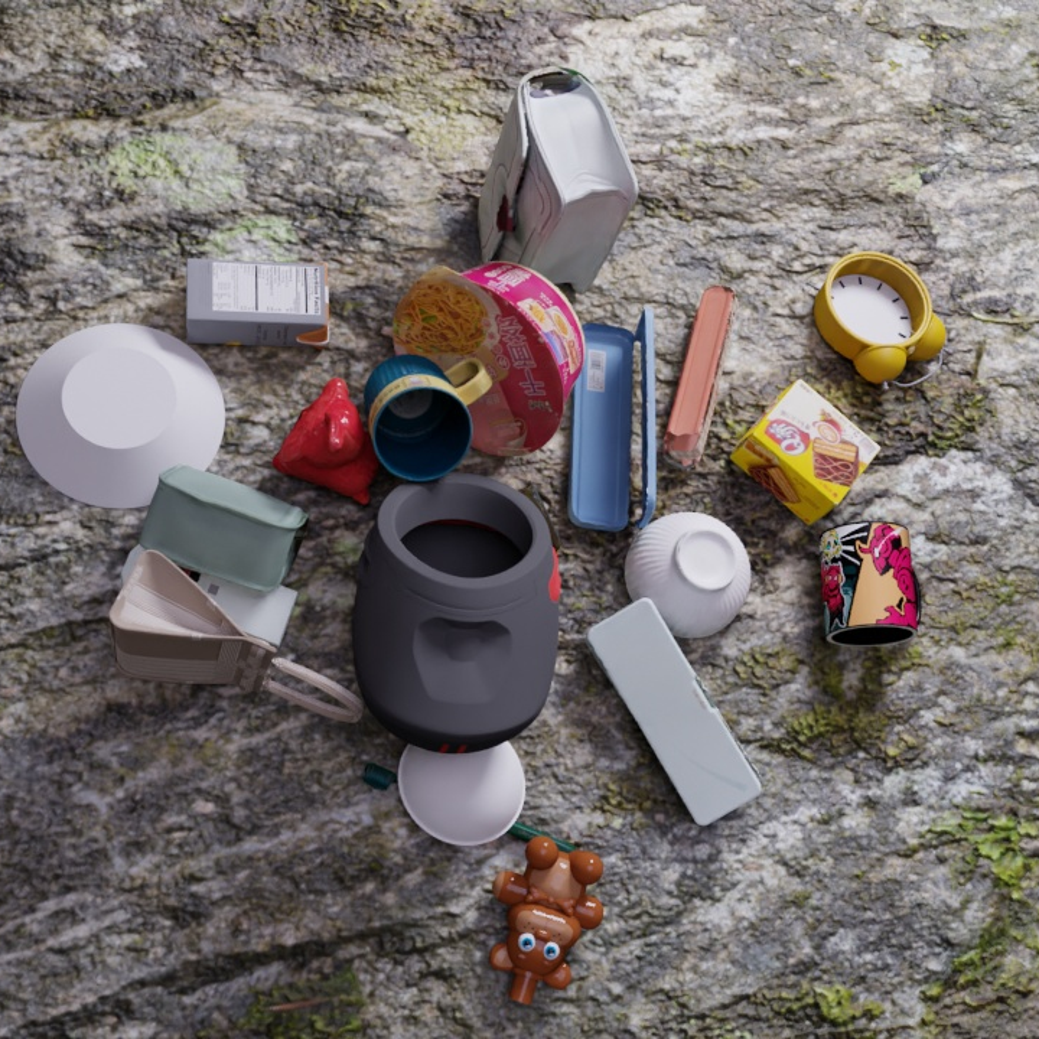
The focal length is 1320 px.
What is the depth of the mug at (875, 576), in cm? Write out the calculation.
Endpoints: (869, 522), (869, 645)
Physical size: about 11.5 cm
Apparent size = 645 - 522 = 123 px
Distance = focal length * physical size / apparent size = 1320 * 11.5 / 123 = 123.4 cm
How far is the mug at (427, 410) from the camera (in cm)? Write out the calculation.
Endpoints: (365, 384), (491, 383)
Physical size: about 10.8 cm
Apparent size = sqrt((491 - 365)^2 + (384 - 383)^2) = 126 px
Distance = focal length * physical size / apparent size = 1320 * 10.8 / 126 = 113.1 cm
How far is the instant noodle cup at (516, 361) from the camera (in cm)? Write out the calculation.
Endpoints: (393, 347), (585, 347)
Physical size: about 17.1 cm
Apparent size = 585 - 393 = 192 px
Distance = focal length * physical size / apparent size = 1320 * 17.1 / 192 = 117.6 cm
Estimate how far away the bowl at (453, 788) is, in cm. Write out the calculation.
Endpoints: (399, 792), (525, 792)
Physical size: about 10.4 cm
Apparent size = 525 - 399 = 126 px
Distance = focal length * physical size / apparent size = 1320 * 10.4 / 126 = 109.0 cm
